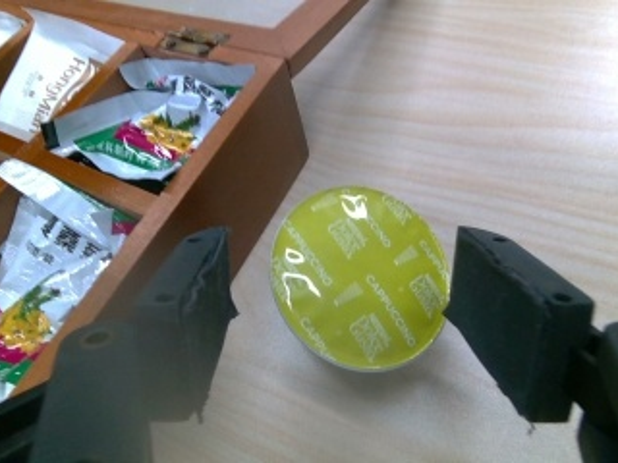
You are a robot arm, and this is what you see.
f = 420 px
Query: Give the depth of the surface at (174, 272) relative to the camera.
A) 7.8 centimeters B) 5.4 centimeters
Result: A
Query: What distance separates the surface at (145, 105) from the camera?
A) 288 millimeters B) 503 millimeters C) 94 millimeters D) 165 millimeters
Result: D
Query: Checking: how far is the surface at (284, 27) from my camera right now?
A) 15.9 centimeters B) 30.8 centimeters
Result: A
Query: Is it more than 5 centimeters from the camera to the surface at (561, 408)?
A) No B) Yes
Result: B
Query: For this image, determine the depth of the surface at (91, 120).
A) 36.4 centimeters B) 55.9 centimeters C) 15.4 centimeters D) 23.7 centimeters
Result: C
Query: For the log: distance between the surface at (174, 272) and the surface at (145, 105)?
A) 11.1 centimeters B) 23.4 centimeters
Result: A
